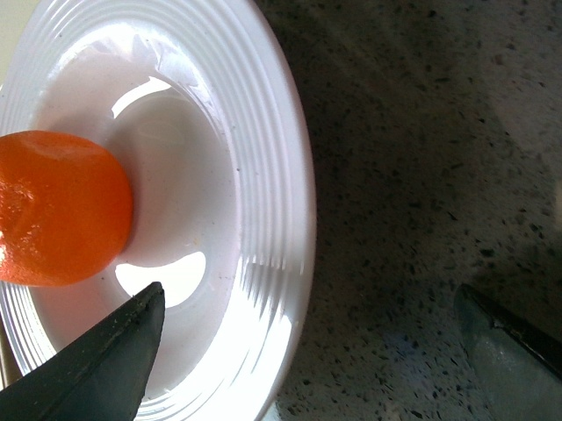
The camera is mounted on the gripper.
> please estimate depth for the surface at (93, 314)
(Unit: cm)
It's 18.6 cm away.
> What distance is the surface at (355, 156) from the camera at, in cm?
Estimated at 12.0 cm.
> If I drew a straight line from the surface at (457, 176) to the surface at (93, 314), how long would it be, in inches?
approx 7.3 in
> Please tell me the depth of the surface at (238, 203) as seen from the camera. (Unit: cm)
I'd estimate 11.0 cm.
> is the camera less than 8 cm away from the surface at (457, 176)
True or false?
False
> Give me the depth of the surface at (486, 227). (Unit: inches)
It's 3.9 in away.
